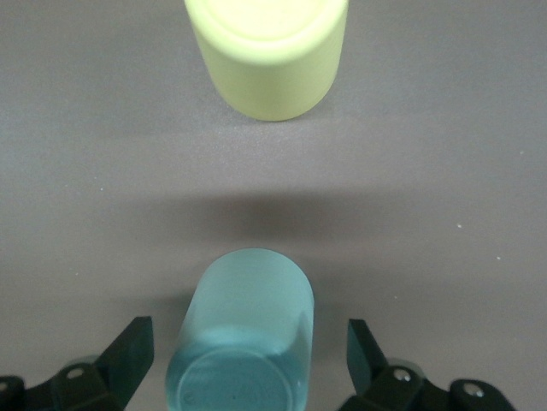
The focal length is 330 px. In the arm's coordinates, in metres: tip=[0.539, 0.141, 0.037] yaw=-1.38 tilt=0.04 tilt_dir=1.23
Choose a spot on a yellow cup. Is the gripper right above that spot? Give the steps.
Yellow cup: pixel (270, 51)
Spot straight below the gripper: (253, 327)
Offset right in the picture ≈ 0.011 m
Offset up in the picture ≈ 0.116 m
Picture right, in the arm's axes = (cos(yaw), sin(yaw)) = (cos(-1.38), sin(-1.38)) = (0.190, -0.982)
Picture up, in the arm's axes = (-sin(yaw), cos(yaw)) = (0.982, 0.190)
Move = offset right × picture right + offset up × picture up = 0.011 × (0.190, -0.982) + 0.116 × (0.982, 0.190) = (0.116, 0.011) m
Goal = tip + move = (0.539, 0.141) + (0.116, 0.011) = (0.655, 0.152) m
Length of the move = √(0.116² + 0.011²) = 0.117 m
Lined up (within 0.02 m)? 0.117 ≥ 0.02, so no
